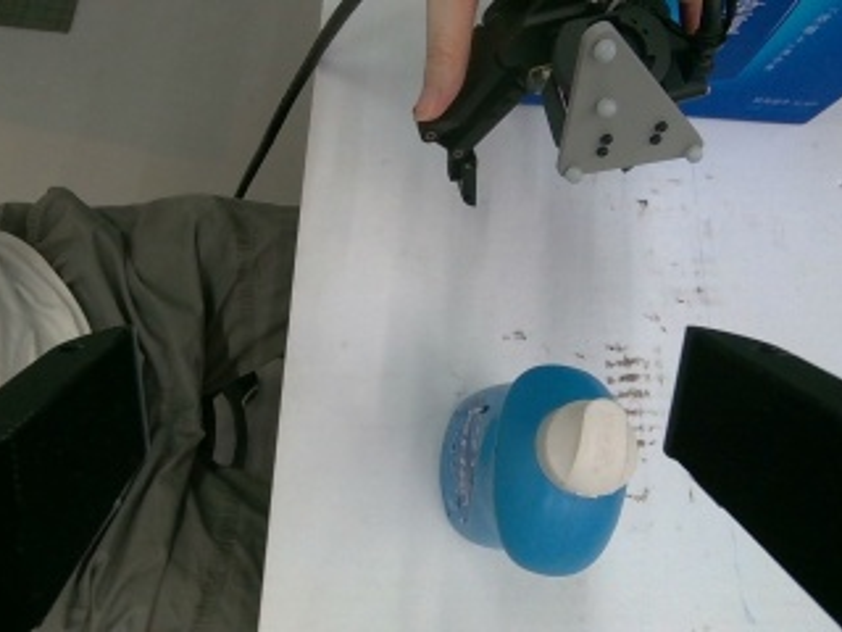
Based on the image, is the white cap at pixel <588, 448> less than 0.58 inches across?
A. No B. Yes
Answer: A. No
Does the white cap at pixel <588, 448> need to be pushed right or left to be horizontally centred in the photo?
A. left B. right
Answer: A. left
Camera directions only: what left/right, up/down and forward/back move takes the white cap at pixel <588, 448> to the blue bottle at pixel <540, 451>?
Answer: 0.4 inches left / 0.2 inches down / 0.6 inches forward.
